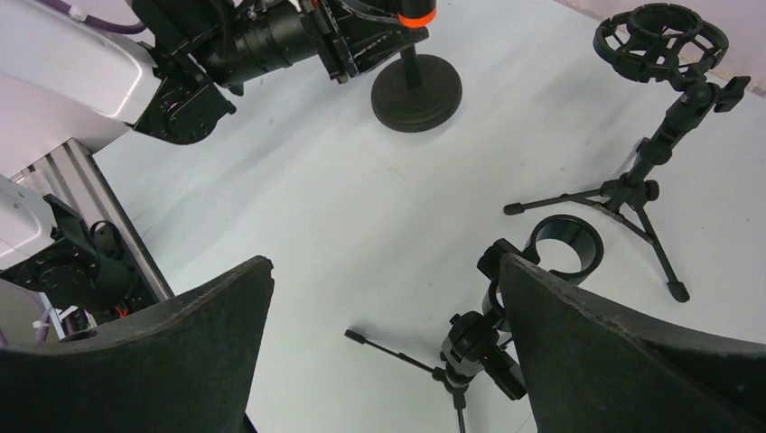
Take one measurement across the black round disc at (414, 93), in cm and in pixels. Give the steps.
Real size ~ 12.7 cm
Edge pixels: (372, 104), (460, 83)
Size in the image = sqrt((460 - 372)**2 + (104 - 83)**2) = 90 px
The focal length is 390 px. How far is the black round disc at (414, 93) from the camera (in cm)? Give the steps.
Depth = focal length * real size / size in the image = 390 * 12.7 / 90 = 55.0 cm
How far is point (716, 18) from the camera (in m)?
0.489
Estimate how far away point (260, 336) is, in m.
0.136
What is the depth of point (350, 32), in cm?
34.7
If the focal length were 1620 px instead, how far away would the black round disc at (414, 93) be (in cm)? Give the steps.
Depth = focal length * real size / size in the image = 1620 * 12.7 / 90 = 228.6 cm
